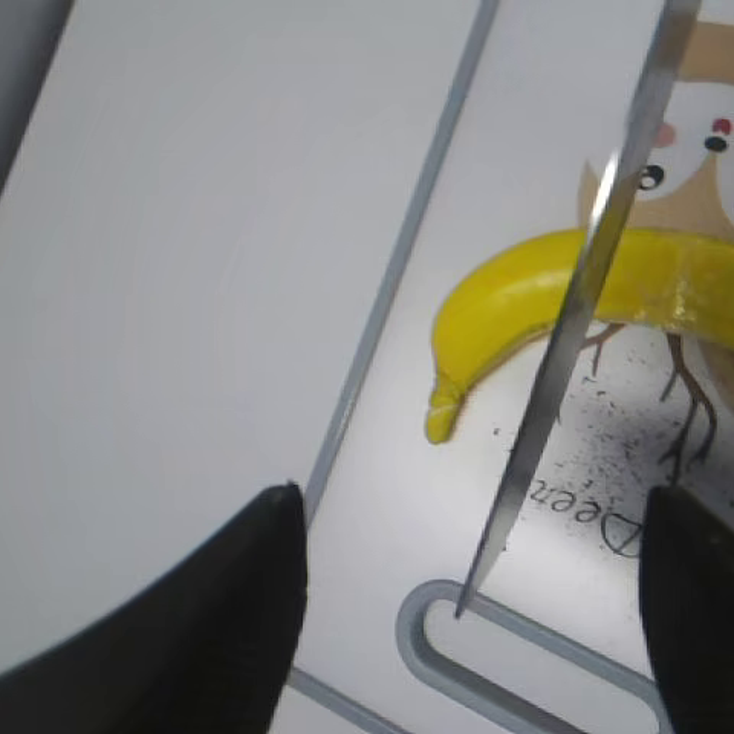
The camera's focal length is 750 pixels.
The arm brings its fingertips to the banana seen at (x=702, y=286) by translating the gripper 0.08 m right, 0.00 m up and 0.14 m forward.
